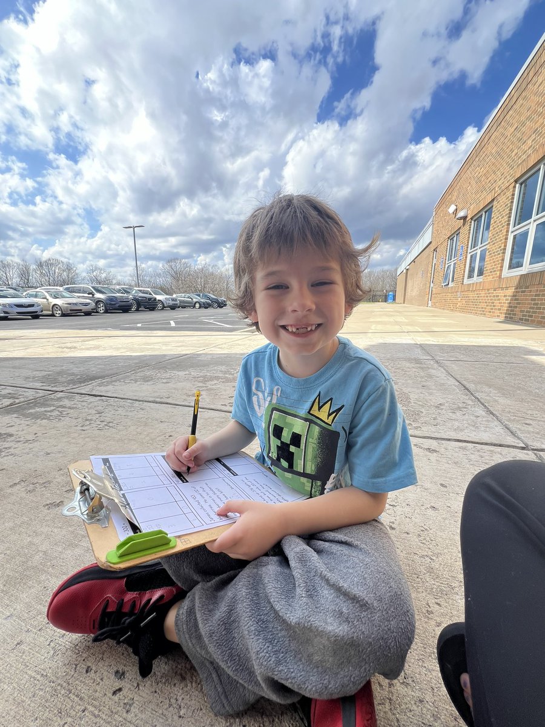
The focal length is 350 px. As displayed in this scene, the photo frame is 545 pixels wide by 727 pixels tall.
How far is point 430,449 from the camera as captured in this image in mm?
1605

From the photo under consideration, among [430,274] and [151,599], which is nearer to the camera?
[151,599]

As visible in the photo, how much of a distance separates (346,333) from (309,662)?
530 centimetres

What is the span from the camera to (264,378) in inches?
42.2

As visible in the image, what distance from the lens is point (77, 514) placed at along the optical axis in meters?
0.68

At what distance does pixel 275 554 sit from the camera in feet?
2.42

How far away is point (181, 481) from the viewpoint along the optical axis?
0.96 meters

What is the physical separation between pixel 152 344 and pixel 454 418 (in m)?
4.27

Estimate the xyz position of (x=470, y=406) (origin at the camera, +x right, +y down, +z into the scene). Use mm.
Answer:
(1210, 264, 2150)

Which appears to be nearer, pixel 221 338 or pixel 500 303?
pixel 221 338

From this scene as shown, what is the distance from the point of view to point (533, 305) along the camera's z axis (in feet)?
19.2

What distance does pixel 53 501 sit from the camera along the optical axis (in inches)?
48.3

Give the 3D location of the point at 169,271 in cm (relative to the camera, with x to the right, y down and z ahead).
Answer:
(-1431, -1288, 4912)

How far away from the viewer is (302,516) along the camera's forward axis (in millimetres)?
739

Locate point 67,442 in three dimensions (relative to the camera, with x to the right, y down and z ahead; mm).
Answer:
(-987, 381, 1697)

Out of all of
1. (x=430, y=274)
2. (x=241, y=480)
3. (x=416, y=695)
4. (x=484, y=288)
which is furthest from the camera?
(x=430, y=274)

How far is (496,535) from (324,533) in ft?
1.08

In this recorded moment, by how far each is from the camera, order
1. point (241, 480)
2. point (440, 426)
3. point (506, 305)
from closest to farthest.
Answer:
point (241, 480) < point (440, 426) < point (506, 305)

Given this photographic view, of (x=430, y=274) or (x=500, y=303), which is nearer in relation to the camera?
(x=500, y=303)

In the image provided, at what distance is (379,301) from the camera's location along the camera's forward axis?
44656mm

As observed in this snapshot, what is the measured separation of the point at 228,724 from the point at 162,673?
0.54 ft

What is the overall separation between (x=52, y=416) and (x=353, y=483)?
1.94m

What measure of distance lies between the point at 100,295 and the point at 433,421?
1630 cm
